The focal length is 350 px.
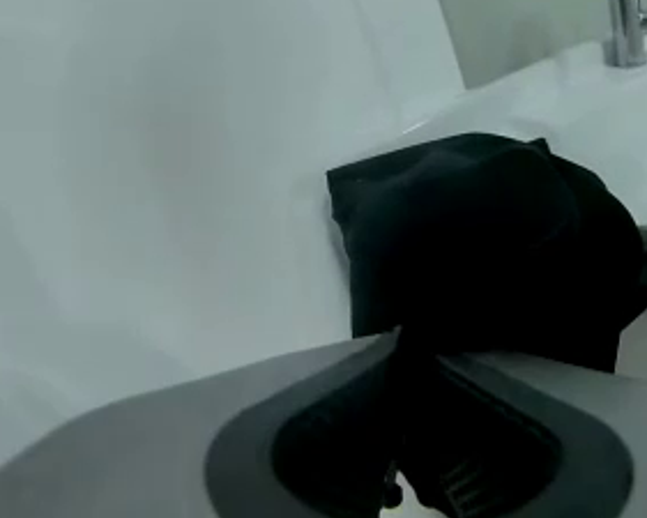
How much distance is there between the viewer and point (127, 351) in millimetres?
547

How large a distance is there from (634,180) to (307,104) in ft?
1.37

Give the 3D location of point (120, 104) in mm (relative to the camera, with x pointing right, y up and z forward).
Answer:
(-240, 161, 359)

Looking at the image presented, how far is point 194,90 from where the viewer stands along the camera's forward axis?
1.165 feet

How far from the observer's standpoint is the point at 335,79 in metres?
0.35

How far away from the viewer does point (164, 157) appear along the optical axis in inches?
15.49

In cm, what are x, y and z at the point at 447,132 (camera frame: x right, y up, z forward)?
(14.4, 14.6, 36.8)

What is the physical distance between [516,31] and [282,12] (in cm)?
42.4

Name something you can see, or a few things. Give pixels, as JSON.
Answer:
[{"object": "bag", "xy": [475, 238]}]

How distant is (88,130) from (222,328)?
0.31 meters

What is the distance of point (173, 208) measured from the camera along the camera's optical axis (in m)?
0.43

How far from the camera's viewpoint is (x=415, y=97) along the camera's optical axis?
0.37 metres

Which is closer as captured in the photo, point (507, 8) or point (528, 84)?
point (528, 84)

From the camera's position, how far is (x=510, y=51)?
0.46 m

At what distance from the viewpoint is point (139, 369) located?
56.8 cm

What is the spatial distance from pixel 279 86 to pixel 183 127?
12.1 cm

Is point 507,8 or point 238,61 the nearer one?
point 238,61
